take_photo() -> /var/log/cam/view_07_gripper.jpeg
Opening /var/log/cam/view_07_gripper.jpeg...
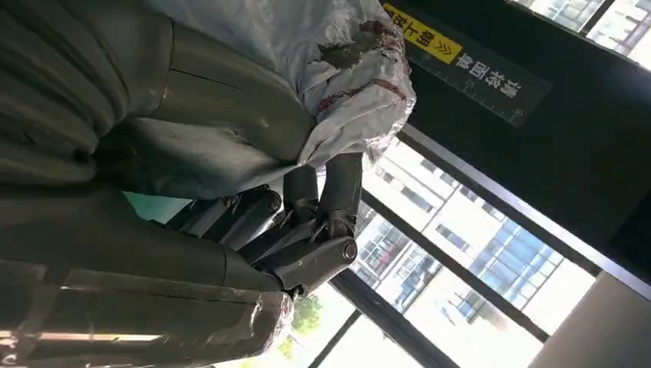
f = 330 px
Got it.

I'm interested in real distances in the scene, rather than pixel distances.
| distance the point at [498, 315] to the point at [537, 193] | 8.4 ft |
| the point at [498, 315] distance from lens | 7.9 ft |
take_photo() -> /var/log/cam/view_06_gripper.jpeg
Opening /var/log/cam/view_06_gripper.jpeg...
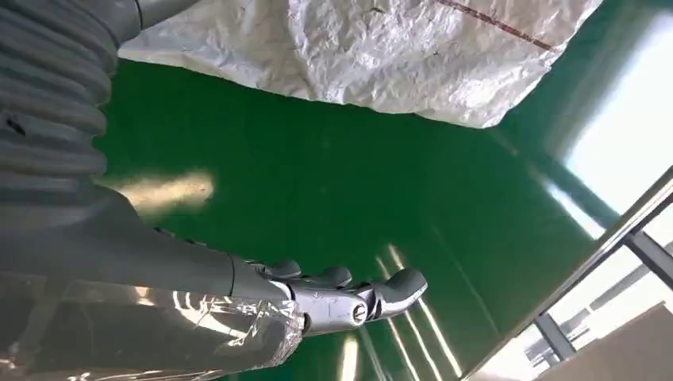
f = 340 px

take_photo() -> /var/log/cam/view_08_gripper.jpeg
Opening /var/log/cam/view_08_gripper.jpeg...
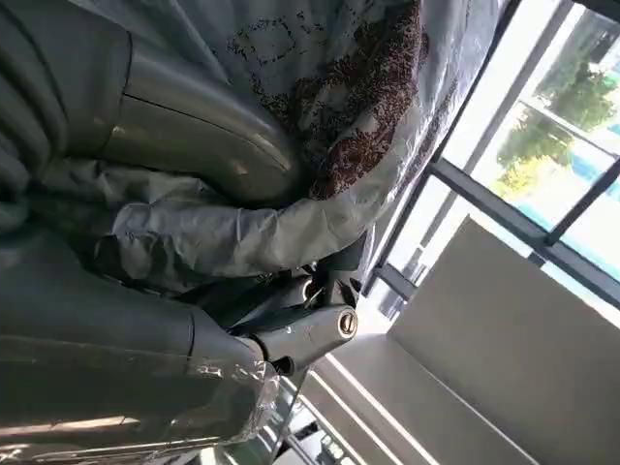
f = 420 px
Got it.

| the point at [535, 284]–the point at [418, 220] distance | 3.4 ft |
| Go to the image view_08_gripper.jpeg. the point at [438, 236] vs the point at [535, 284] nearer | The point at [535, 284] |
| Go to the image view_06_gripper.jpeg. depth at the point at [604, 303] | 8.5 ft |
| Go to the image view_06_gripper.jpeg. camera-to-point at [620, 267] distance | 8.1 ft |
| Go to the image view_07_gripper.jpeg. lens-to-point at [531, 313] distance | 7.7 ft |
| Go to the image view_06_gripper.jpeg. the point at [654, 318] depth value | 6.7 ft |
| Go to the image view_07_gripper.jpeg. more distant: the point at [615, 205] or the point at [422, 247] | The point at [422, 247] |
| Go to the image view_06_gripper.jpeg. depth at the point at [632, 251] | 7.8 ft |
